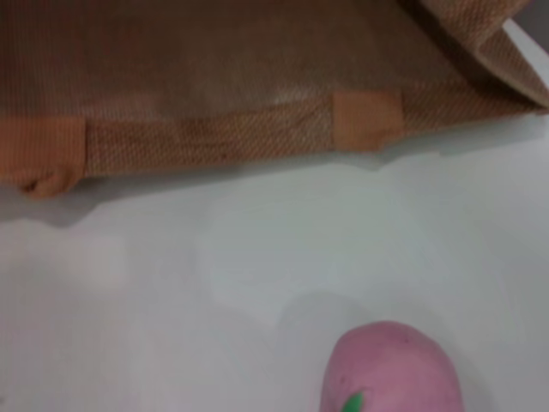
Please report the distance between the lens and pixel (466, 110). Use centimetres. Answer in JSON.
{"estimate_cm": 27.2}
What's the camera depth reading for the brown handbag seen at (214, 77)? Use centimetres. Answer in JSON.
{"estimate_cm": 26.2}
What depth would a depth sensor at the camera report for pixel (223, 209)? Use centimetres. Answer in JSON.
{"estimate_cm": 25.4}
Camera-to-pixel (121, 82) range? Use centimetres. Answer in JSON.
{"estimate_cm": 25.2}
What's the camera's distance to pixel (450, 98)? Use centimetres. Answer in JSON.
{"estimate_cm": 27.6}
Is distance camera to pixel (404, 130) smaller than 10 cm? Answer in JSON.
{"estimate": false}
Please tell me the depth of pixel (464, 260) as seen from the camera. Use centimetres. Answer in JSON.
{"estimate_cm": 25.6}
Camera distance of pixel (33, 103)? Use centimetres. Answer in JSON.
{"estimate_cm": 23.4}
